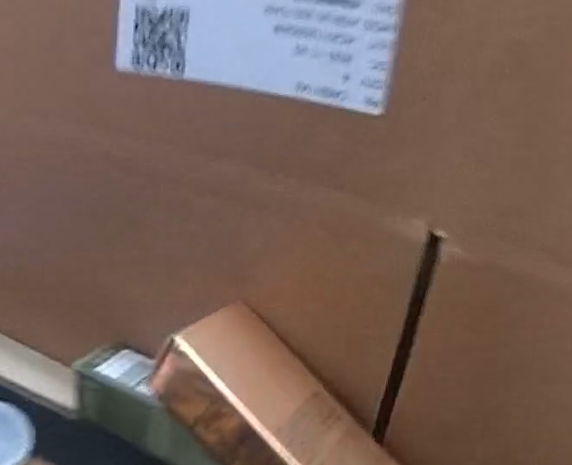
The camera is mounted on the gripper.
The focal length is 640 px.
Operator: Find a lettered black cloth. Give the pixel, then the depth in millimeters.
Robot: I don't see the lettered black cloth anywhere in the frame.
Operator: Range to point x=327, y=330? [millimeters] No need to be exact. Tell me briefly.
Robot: Depth: 195 millimeters.
